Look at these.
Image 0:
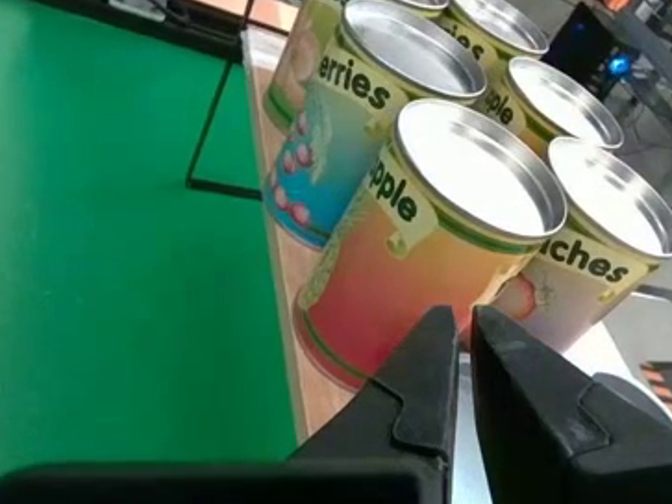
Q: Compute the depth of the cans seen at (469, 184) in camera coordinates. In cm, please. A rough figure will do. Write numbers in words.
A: twenty centimetres
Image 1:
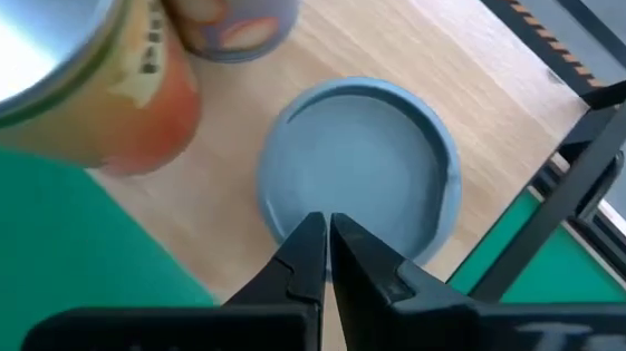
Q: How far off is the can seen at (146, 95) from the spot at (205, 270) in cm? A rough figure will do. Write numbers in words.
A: nine centimetres
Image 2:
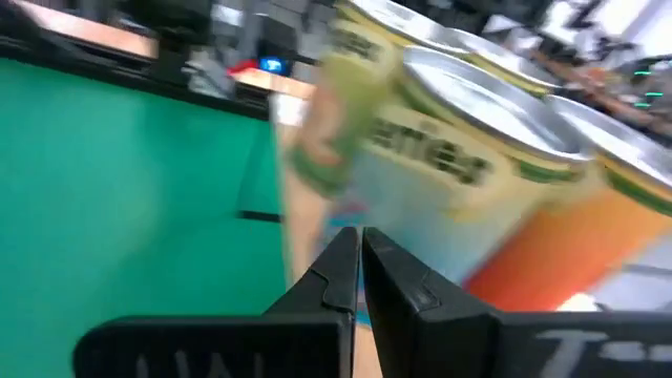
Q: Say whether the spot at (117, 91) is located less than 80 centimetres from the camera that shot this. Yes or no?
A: yes
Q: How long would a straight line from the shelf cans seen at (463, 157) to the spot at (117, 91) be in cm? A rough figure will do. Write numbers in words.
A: forty-eight centimetres
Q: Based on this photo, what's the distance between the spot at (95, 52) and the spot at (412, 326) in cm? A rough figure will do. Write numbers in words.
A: fifty-seven centimetres
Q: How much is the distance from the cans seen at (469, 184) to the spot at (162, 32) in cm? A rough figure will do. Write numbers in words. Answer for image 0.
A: fifty-four centimetres
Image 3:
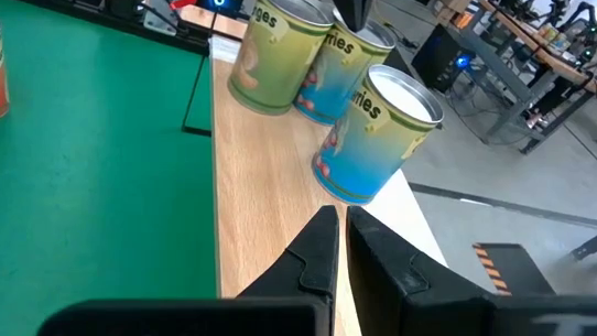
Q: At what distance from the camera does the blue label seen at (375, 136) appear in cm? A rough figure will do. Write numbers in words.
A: twenty-six centimetres
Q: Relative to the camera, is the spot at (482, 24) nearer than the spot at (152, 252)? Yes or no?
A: no
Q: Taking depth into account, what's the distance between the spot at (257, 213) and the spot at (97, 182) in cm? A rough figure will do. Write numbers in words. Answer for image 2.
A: sixteen centimetres
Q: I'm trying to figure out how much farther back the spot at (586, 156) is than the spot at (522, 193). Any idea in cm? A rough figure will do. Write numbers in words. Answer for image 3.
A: one hundred eighteen centimetres
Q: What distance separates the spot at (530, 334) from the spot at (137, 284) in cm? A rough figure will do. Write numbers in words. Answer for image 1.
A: thirty-two centimetres
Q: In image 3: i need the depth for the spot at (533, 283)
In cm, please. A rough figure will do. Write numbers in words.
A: one hundred ninety-seven centimetres
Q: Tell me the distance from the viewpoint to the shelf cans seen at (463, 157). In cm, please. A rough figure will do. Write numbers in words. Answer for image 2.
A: ten centimetres
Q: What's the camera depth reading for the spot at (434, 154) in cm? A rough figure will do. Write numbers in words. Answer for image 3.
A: two hundred fifty-four centimetres
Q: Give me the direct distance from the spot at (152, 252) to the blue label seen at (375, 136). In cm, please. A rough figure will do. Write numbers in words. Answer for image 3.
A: twenty-five centimetres
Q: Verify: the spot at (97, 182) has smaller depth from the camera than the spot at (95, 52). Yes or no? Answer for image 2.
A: yes
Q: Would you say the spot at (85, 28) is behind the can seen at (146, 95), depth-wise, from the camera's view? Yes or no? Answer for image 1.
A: no
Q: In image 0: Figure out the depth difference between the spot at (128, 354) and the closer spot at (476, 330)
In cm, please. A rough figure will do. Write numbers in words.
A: thirty centimetres
